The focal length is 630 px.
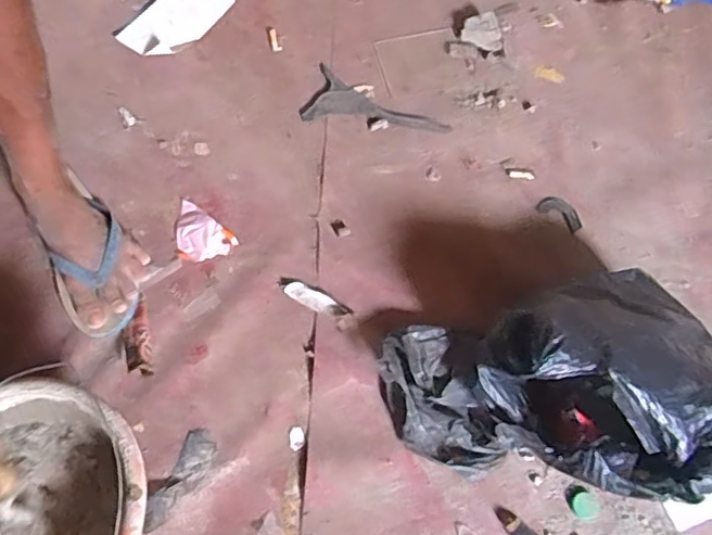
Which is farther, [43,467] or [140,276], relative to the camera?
[140,276]

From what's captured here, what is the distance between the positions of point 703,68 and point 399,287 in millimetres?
584

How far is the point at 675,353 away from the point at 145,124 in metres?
0.747

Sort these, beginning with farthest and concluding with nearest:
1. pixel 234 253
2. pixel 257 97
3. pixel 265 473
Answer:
pixel 257 97
pixel 234 253
pixel 265 473

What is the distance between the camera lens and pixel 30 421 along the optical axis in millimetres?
636

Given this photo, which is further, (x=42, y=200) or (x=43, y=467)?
(x=42, y=200)

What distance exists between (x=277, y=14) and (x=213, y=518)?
2.440ft

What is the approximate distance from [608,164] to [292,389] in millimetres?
545

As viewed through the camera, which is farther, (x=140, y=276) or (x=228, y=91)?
(x=228, y=91)

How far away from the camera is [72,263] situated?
766 millimetres

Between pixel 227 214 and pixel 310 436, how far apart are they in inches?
12.83

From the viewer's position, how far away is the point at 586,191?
0.924 m

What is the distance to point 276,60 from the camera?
0.960 meters

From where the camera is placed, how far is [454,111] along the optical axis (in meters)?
0.963

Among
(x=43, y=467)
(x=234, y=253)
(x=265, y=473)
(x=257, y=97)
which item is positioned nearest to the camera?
(x=43, y=467)

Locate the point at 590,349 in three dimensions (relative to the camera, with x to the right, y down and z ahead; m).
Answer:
(0.239, 0.086, 0.675)

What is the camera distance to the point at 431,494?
0.747 metres

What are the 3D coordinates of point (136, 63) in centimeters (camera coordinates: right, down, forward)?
(-34.2, -31.7, 94.6)

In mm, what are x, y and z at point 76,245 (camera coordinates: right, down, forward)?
(-357, -28, 764)

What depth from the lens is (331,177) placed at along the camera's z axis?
0.902 m

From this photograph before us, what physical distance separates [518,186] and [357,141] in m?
0.236

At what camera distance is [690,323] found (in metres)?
0.743

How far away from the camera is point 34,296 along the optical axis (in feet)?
2.607
